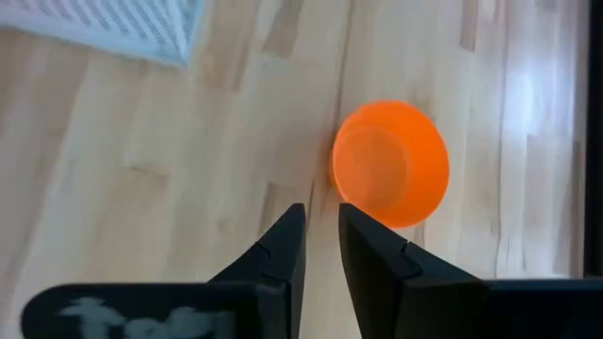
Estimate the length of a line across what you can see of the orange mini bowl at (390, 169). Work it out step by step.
True span ~ 11.6 cm
Edges: (339, 130), (444, 192)
Span in pixels = sqrt((444 - 339)**2 + (192 - 130)**2) = 122 px
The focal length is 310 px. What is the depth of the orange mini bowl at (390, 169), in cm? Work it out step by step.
Distance from the camera = focal length * true span / span in pixels = 310 * 11.6 / 122 = 29.5 cm
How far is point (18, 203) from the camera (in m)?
0.24
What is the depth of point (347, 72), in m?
0.33
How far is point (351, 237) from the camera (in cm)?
9.1
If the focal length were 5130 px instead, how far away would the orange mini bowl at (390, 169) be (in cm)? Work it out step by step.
Distance from the camera = focal length * true span / span in pixels = 5130 * 11.6 / 122 = 487.8 cm
